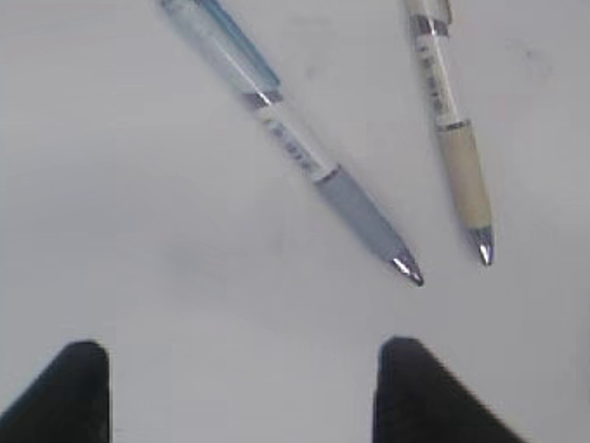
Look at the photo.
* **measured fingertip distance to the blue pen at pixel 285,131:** 7.4 inches
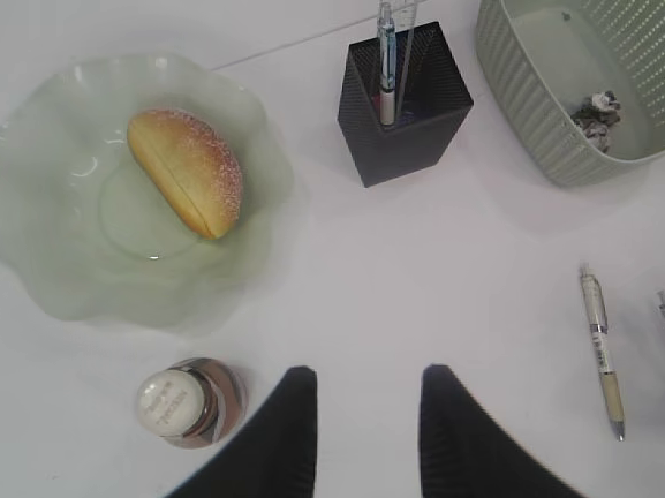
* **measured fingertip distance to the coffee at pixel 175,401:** 7.5 inches
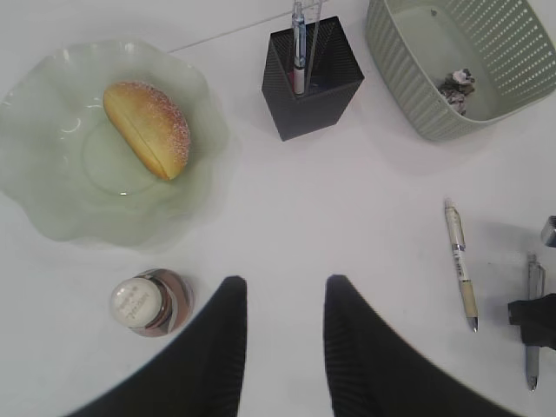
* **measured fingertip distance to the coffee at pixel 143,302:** 7.5 inches
